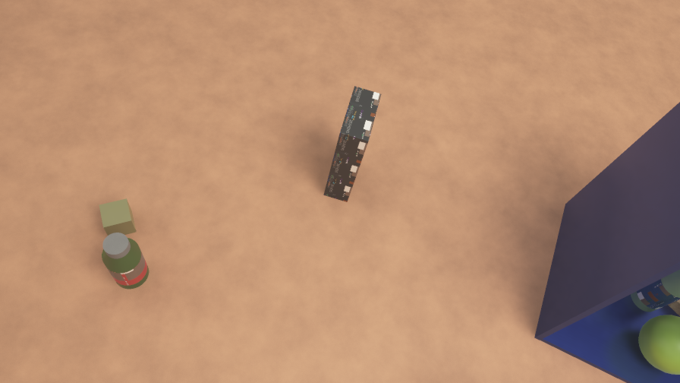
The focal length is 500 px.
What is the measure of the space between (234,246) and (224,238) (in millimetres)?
21

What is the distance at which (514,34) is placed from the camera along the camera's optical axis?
111.3cm

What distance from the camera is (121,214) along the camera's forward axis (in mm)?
711

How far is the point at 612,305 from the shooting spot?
31.34 inches

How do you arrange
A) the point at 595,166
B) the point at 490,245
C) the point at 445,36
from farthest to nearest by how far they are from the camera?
the point at 445,36 > the point at 595,166 > the point at 490,245

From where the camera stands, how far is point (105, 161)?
792mm

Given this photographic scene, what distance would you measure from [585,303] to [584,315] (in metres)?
0.016

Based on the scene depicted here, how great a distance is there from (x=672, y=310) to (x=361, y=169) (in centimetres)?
55.5

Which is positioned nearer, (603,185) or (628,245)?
(628,245)

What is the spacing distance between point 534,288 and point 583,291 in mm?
129

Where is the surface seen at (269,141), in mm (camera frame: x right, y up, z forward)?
(-121, 86, 861)

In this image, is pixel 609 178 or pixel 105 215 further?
pixel 609 178

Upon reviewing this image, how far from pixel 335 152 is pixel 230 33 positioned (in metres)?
0.417

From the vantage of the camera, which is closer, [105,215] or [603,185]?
[105,215]

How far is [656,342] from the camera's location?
715 mm

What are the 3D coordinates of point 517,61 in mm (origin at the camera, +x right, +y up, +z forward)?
(380, 277, 1068)

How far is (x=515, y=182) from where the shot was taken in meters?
0.902

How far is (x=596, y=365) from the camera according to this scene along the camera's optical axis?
743 mm

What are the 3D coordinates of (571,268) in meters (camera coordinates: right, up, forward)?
(0.345, -0.115, 0.742)

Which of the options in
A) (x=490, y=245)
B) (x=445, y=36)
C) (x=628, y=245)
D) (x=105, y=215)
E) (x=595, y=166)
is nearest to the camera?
(x=628, y=245)

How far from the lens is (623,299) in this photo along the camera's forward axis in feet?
2.643

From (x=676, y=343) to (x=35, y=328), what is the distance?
873mm

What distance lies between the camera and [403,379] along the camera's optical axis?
694 millimetres
